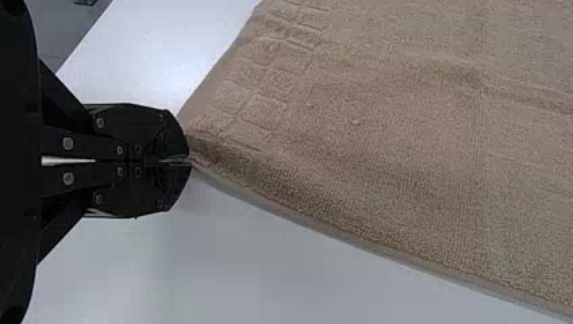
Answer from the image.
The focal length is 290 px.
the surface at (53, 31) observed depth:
148 centimeters
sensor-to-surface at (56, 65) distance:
139 centimeters
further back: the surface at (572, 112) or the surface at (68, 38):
The surface at (68, 38)
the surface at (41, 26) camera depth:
151 centimeters
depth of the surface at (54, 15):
153 centimeters
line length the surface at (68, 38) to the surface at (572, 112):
189 centimeters
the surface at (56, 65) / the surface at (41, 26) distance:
31 centimeters
